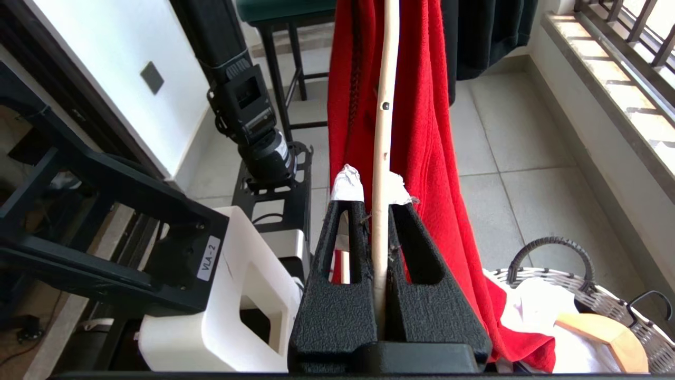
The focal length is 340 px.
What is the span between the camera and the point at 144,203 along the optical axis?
11.38 inches

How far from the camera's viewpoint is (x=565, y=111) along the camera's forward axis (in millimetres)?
1172

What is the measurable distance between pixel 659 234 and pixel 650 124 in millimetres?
265

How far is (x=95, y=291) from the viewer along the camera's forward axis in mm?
234

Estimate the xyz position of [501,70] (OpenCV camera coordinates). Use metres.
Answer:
(0.710, -0.520, 1.503)

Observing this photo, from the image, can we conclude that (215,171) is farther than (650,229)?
Yes

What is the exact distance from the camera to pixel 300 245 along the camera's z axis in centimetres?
56.0

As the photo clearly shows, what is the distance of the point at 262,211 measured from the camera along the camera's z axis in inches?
25.86

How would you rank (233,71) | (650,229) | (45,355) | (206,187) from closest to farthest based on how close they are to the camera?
(233,71)
(650,229)
(45,355)
(206,187)

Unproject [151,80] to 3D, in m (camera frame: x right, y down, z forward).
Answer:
(-0.686, -0.393, 1.236)

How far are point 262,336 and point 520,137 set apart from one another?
1.15m

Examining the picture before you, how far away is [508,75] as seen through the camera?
1.50 metres

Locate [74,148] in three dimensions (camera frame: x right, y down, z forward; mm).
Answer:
(-191, -29, 244)

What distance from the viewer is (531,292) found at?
0.58m

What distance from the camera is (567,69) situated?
1119 millimetres

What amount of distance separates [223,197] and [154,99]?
43.3 cm

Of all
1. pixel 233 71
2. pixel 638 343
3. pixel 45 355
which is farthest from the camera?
pixel 45 355

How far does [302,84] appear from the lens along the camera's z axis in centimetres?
157.7

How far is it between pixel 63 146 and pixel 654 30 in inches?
52.12

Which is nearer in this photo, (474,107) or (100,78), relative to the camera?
(100,78)

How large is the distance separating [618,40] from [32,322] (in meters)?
1.92

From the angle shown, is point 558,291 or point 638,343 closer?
point 638,343

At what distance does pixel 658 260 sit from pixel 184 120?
1.59 m
